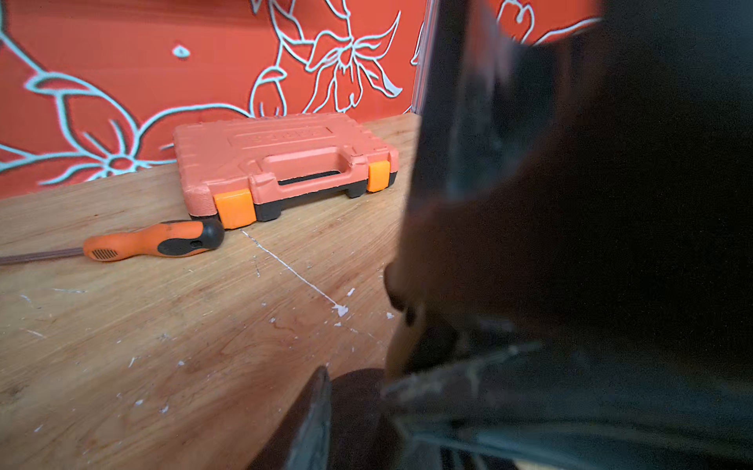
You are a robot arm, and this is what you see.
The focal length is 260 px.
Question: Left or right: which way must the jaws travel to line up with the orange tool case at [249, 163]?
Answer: Left!

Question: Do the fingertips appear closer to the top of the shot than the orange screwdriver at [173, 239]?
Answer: No.

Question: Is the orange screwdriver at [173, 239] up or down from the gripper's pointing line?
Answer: It's down in the gripper's frame.

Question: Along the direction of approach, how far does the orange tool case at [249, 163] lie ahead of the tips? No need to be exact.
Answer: Around 24 cm forward.

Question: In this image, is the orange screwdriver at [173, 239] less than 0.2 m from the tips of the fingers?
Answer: no

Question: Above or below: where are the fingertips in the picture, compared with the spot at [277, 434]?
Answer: In the picture, the fingertips are above the spot at [277, 434].

